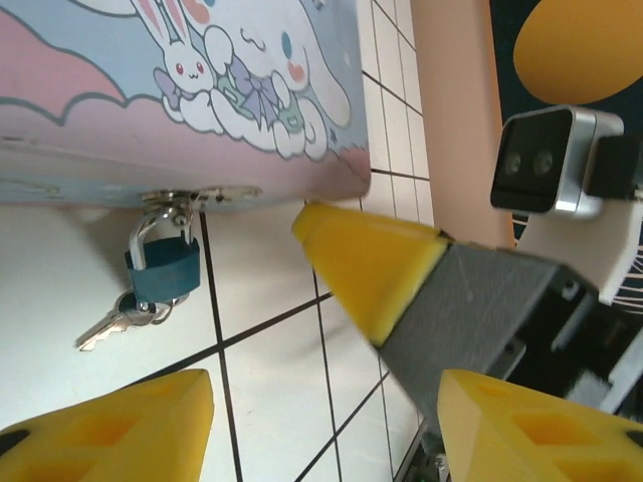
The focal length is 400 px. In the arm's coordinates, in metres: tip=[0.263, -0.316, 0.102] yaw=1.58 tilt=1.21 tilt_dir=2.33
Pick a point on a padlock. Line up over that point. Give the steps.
Padlock: pixel (162, 270)
Where the gripper would land: (87, 370)
Gap right in the image ≈ 0.009 m
Gap up in the image ≈ 0.035 m
Image right, in the arm's axes = (cos(yaw), sin(yaw)) = (cos(1.58), sin(1.58)) = (-0.009, 1.000)
Image up, in the arm's axes = (-sin(yaw), cos(yaw)) = (-1.000, -0.009)
Move = gap right · image right + gap up · image up = 0.009 · (-0.009, 1.000) + 0.035 · (-1.000, -0.009) = (-0.035, 0.009) m
Target = tip + move = (0.263, -0.316) + (-0.035, 0.009) = (0.228, -0.307) m
Distance to move = √((-0.035)² + 0.009²) = 0.036 m
Lined up to begin with (within 0.02 m)? 0.036 ≥ 0.02, so no
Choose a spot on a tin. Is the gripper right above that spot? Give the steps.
Tin: pixel (99, 100)
Where the gripper would land: (87, 370)
Gap right in the image ≈ -0.051 m, after correcting for the viewing angle (in raw pixels, the point is right of the landing spot)
Gap up in the image ≈ 0.053 m
Image right, in the arm's axes = (cos(yaw), sin(yaw)) = (cos(1.58), sin(1.58)) = (-0.009, 1.000)
Image up, in the arm's axes = (-sin(yaw), cos(yaw)) = (-1.000, -0.009)
Move = gap right · image right + gap up · image up = -0.051 · (-0.009, 1.000) + 0.053 · (-1.000, -0.009) = (-0.053, -0.051) m
Target = tip + move = (0.263, -0.316) + (-0.053, -0.051) = (0.210, -0.367) m
Distance to move = √((-0.053)² + (-0.051)²) = 0.074 m
Lined up (within 0.02 m)? 0.074 ≥ 0.02, so no
